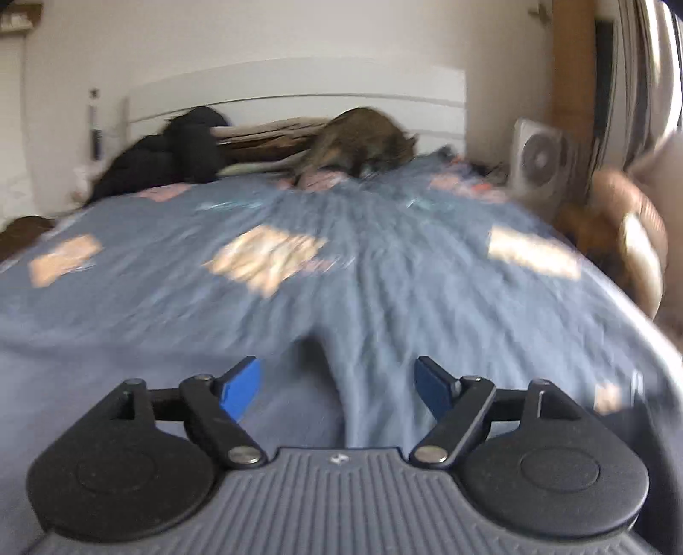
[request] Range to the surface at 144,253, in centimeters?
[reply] About 54.2 cm.
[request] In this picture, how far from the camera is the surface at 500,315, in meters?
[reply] About 0.371 m.
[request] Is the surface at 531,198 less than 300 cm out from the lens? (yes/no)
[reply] Yes.
